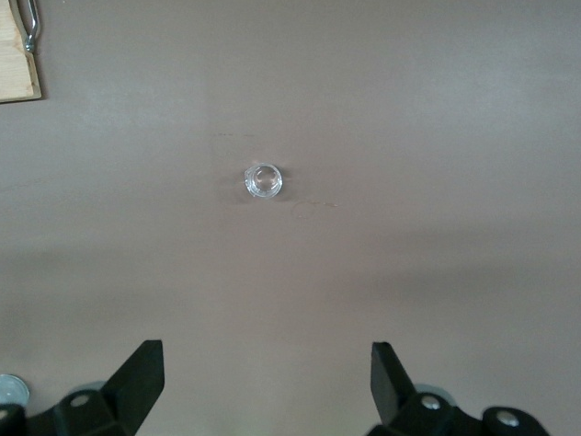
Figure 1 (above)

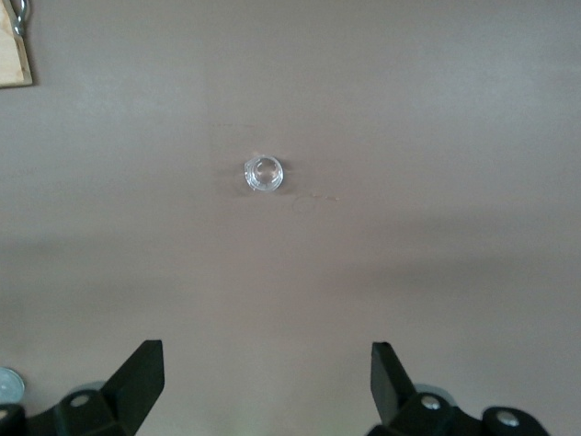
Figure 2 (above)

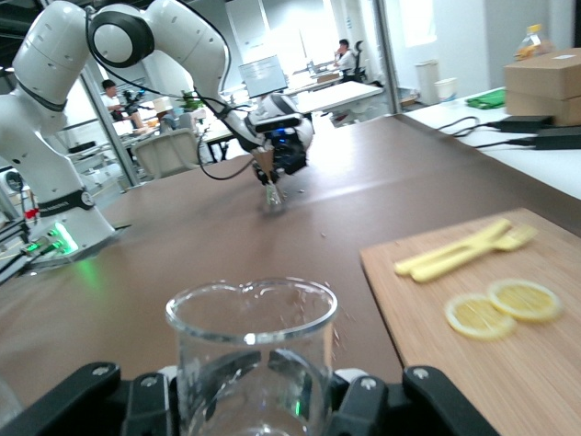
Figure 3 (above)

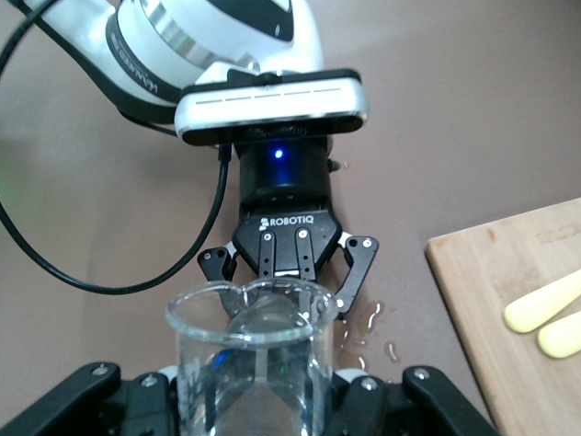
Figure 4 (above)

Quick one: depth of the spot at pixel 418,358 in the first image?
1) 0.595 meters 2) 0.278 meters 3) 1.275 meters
1
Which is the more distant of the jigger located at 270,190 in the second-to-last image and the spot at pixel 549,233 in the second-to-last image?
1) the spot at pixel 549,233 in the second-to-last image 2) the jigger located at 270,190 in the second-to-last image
2
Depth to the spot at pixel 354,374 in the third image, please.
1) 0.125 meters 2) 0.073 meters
1
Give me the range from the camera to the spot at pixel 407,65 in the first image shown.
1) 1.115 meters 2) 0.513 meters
2
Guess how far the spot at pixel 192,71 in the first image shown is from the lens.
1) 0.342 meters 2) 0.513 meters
2
